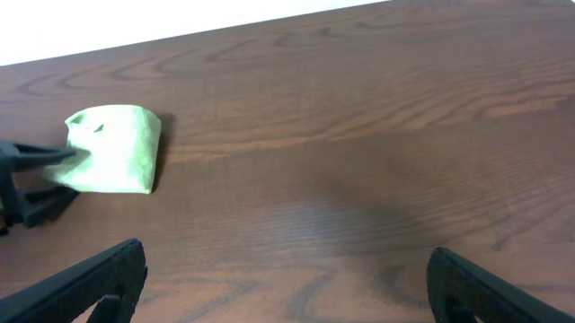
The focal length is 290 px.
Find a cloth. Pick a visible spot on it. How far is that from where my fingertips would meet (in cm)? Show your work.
Where the fingertips would meet: pixel (284, 267), depth ≈ 9.5 cm
Cloth: pixel (112, 130), depth ≈ 40.0 cm
Ahead = object depth − fingertip depth = 40.0 − 9.5 = 30.5 cm
Right of the fingertips ≈ -23.8 cm
Down from the fingertips ≈ -7.6 cm
Distance = √(ahead² + right² + down²) = √(30.5² + (-23.8)² + (-7.6)²) = 39.4 cm
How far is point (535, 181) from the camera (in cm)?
34.4
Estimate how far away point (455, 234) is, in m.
0.321
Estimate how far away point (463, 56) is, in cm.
48.0
